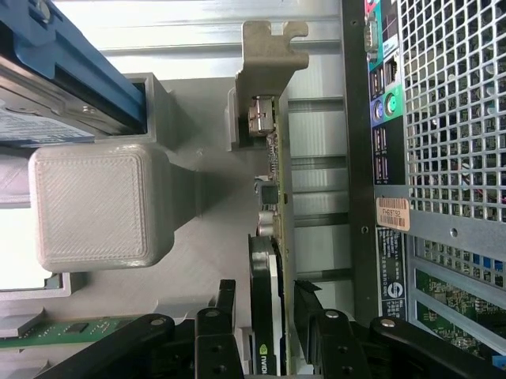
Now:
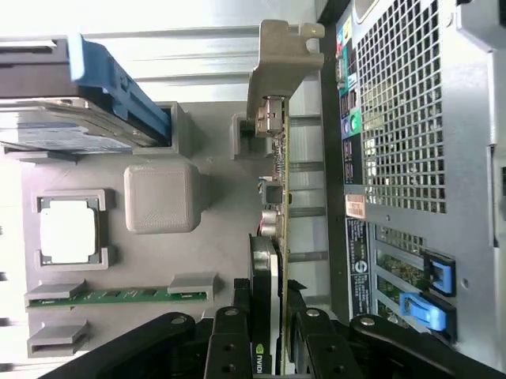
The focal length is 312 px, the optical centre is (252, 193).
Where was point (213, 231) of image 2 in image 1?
[206, 245]
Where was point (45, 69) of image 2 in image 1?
out of view
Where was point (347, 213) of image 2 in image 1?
[378, 222]
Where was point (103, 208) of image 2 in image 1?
hidden
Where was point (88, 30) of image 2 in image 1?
out of view
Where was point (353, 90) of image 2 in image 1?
[390, 60]
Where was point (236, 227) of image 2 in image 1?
[236, 240]
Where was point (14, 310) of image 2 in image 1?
out of view
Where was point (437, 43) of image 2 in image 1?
out of view
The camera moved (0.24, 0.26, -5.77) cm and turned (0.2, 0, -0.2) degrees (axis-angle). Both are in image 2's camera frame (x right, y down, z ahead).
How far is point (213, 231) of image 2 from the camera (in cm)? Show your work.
Same point in image 1: (206, 245)
Lens distortion: small
With the camera's turn undone = (206, 245) rotated by (-0.2, 0, 0.2) degrees = (206, 246)
Shift in y = 246 - 231 = 15 px
Pixels from centre = 246 - 193 = 53 px
Depth = (focal length * move down - pixels from centre * move ahead) / shift = (312 * 0.26 - 53 * (-5.77)) / 15 = (81.12 - (-305.81)) / 15 = 386.93 / 15 = 25.8 cm
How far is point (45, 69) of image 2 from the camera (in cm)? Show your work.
Same point in image 1: out of view, so can't triangulate
Estimated depth ≈ 11.2 cm
